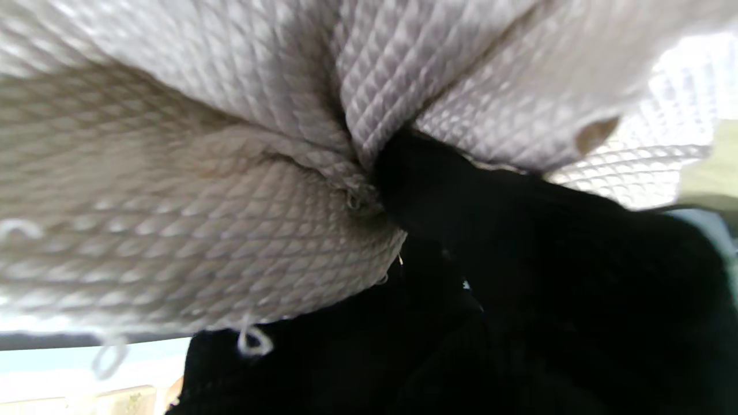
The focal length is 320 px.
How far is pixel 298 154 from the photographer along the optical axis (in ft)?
0.244

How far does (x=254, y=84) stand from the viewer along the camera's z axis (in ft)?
0.216

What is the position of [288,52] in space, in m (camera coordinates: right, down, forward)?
(-0.017, -0.031, 0.064)

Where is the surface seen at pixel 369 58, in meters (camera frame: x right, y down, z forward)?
(0.000, -0.031, 0.067)

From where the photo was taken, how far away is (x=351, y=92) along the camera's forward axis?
0.072 meters

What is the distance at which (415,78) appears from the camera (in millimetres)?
68

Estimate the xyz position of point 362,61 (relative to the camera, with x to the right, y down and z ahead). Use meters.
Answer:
(-0.002, -0.031, 0.068)

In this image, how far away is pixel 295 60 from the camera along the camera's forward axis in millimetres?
65

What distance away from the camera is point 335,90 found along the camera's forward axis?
0.243ft

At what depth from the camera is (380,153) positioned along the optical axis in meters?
0.082

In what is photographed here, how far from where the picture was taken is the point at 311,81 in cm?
7.0

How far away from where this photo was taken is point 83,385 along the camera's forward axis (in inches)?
17.43
